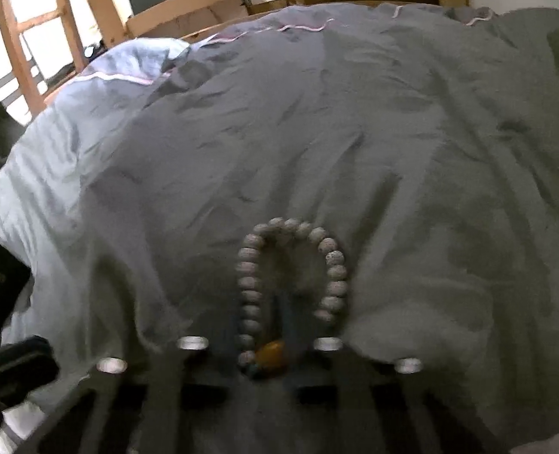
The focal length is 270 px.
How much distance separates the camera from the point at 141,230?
0.487ft

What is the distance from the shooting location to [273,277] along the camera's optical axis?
0.394ft

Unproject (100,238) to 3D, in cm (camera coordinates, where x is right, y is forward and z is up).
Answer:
(-9.4, 11.8, -0.6)

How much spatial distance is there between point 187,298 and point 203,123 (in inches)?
6.21

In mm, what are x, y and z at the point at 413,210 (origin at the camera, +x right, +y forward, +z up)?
(65, 116, 8)

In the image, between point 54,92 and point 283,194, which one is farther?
point 54,92

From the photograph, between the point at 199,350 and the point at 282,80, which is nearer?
the point at 199,350

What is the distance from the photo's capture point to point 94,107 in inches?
13.05

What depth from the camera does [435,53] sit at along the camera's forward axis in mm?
186

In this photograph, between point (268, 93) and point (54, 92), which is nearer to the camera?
point (268, 93)

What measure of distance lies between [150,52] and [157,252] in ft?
1.685

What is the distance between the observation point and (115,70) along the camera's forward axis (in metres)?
0.378

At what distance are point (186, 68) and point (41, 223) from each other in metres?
0.277

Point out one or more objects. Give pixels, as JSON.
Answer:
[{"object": "bead bracelet", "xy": [333, 261]}]

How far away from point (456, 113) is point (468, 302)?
5.49 inches

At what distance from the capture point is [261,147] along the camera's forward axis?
174 mm

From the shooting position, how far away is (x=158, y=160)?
0.622 ft

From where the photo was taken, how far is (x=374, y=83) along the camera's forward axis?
7.66 inches
